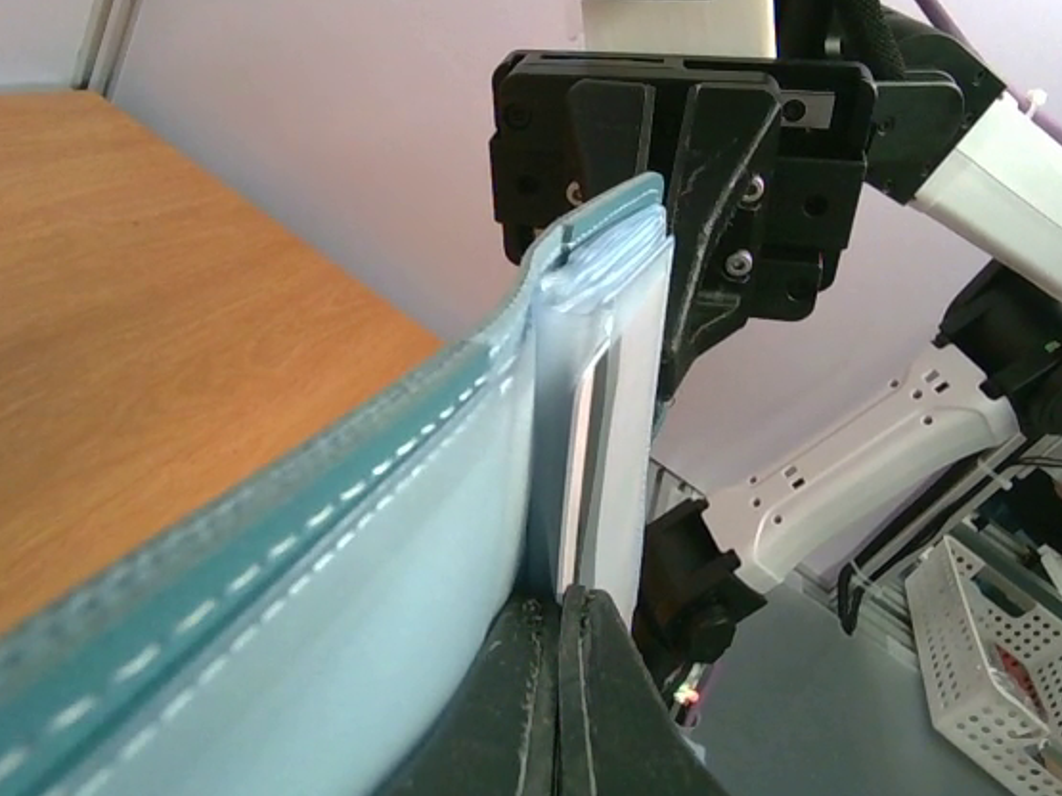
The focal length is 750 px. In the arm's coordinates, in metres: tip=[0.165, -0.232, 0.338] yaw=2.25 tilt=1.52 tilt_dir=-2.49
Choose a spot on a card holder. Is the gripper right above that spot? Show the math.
Card holder: pixel (249, 668)
Where the gripper would land: (557, 631)
Gap right in the picture ≈ -0.034 m
Gap up in the picture ≈ -0.031 m
Picture right, in the arm's axes = (cos(yaw), sin(yaw)) = (cos(2.25), sin(2.25)) = (-0.628, 0.778)
Picture up, in the arm's axes = (-sin(yaw), cos(yaw)) = (-0.778, -0.628)
Move = gap right * picture right + gap up * picture up = -0.034 * (-0.628, 0.778) + (-0.031) * (-0.778, -0.628) = (0.045, -0.007) m
Goal = tip + move = (0.165, -0.232) + (0.045, -0.007) = (0.210, -0.239) m
Length of the move = sqrt(0.045^2 + (-0.007)^2) = 0.046 m
Lined up (within 0.02 m)? 0.046 >= 0.02, so no
